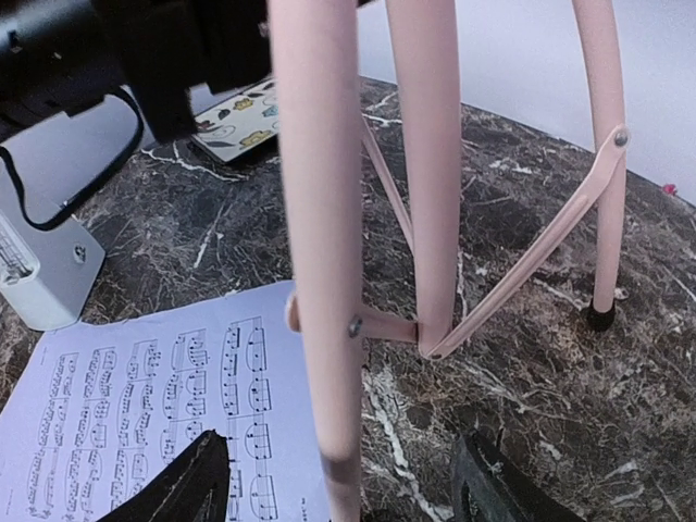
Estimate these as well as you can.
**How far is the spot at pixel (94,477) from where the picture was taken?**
It's roughly 19.7 cm from the lens.

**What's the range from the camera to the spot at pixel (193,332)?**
Approximately 27.2 cm.

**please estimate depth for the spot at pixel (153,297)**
Depth: 30.9 cm.

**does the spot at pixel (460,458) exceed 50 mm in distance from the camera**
Yes

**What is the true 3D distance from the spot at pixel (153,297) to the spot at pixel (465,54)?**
Roughly 46.8 cm in a straight line.

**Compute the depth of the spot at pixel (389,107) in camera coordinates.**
I'd say 46.5 cm.

